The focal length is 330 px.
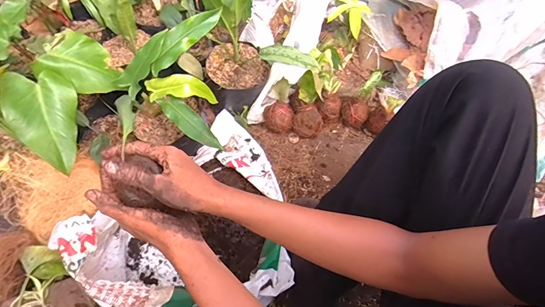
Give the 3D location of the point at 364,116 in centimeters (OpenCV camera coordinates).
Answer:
(22.9, -9.2, 81.1)

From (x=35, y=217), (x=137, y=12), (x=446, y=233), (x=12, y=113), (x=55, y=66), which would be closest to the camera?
(x=446, y=233)

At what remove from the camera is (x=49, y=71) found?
583 millimetres

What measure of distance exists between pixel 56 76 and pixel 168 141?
0.230 metres

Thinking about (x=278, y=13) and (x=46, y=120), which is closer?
(x=46, y=120)

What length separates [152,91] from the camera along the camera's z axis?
61.8 cm

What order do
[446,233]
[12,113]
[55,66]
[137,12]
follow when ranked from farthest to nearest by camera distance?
[137,12] → [55,66] → [12,113] → [446,233]

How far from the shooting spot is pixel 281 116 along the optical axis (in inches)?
31.43

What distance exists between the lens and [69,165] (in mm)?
563

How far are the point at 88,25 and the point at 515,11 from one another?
103.7 cm

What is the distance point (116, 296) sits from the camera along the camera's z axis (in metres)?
0.506

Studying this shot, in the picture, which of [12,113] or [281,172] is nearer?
[12,113]

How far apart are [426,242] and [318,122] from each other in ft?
1.600

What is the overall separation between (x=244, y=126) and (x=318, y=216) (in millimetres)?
474

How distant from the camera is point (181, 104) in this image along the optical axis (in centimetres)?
61.4

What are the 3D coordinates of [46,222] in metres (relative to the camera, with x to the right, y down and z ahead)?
(-0.454, 0.138, 0.655)

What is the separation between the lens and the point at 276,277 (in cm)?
60.8

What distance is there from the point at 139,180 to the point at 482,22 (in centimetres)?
79.0

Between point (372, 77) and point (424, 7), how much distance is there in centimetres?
24.6

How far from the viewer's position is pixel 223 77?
31.16 inches

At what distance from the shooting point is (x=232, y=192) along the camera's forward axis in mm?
405

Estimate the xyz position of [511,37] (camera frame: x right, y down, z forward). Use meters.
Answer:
(0.564, -0.273, 0.767)

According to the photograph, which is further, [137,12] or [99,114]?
[137,12]
